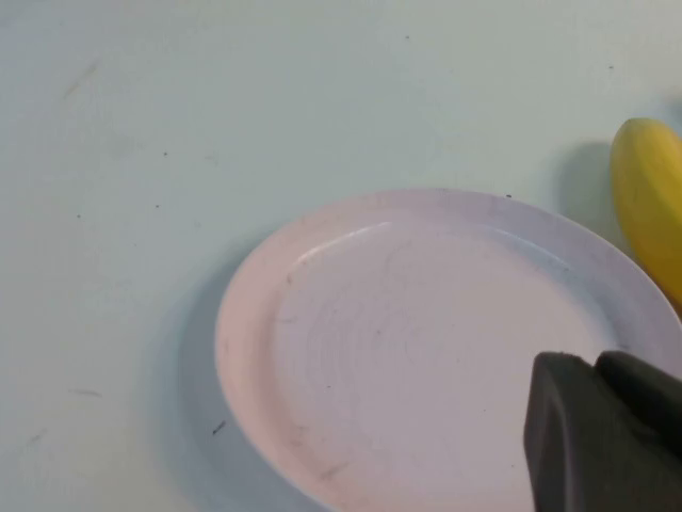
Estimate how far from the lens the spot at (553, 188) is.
35.9 cm
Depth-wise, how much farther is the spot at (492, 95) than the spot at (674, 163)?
12.6 cm
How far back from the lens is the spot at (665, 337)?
25.9 cm
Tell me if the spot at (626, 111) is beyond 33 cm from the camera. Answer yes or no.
Yes
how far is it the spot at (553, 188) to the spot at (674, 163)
6.3 cm
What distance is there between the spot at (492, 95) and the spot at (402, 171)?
11.1 cm
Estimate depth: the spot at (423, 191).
32.4 cm
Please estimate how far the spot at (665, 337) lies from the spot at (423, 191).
12.7 cm
